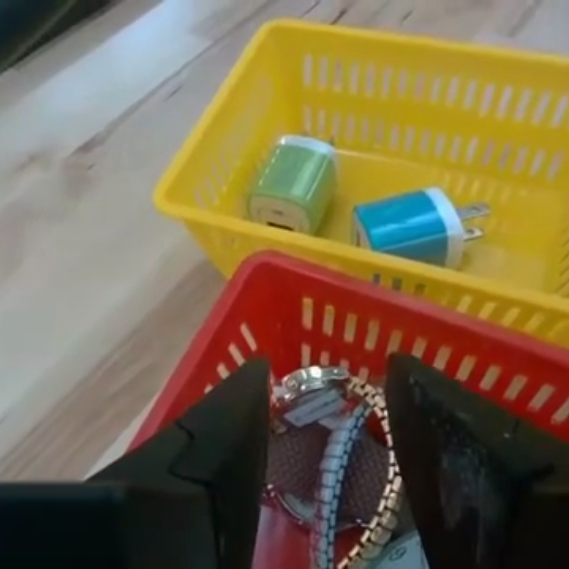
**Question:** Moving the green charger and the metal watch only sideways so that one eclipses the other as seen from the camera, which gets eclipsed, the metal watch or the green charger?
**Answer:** the green charger

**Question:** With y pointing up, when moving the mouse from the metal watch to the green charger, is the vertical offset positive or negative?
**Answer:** positive

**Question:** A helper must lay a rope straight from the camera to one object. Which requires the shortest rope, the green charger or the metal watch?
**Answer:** the metal watch

